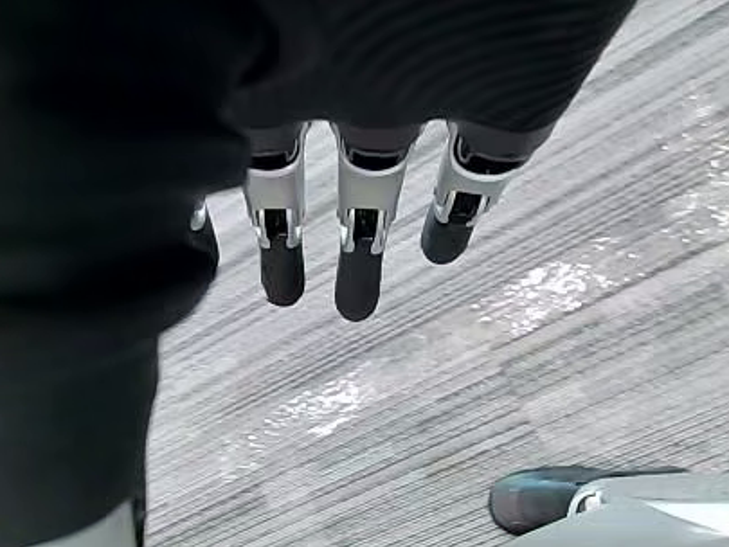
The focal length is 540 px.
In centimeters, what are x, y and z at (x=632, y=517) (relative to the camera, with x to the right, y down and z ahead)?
(13.8, 12.7, 28.2)

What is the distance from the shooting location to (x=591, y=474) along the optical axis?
51.4 cm

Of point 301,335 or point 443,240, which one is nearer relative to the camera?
point 443,240

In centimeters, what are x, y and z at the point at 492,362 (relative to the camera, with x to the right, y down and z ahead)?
(13.1, 9.3, 56.9)

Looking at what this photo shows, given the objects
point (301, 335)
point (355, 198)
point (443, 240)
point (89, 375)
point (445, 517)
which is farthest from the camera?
point (301, 335)

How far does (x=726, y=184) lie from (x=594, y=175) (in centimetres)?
11.6

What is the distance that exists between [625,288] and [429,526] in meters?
0.308

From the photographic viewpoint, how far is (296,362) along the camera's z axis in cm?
62.5

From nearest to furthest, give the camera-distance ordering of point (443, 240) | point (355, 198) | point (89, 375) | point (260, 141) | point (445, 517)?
point (89, 375) < point (260, 141) < point (355, 198) < point (443, 240) < point (445, 517)

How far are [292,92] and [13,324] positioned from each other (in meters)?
0.050

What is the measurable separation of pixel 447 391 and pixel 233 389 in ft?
0.841

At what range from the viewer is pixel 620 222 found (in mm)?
575

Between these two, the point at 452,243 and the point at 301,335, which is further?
the point at 301,335

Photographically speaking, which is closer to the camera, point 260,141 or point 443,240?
point 260,141

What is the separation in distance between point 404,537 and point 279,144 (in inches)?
20.48

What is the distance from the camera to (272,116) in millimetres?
85

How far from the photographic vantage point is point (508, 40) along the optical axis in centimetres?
7.9

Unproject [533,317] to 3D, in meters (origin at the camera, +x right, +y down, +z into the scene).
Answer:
(0.172, 0.046, 0.571)

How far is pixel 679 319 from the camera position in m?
0.540

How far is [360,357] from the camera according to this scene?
0.606 m

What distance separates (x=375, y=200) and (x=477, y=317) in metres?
0.449

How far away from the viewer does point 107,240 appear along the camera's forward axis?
47 millimetres

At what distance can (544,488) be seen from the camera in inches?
19.38
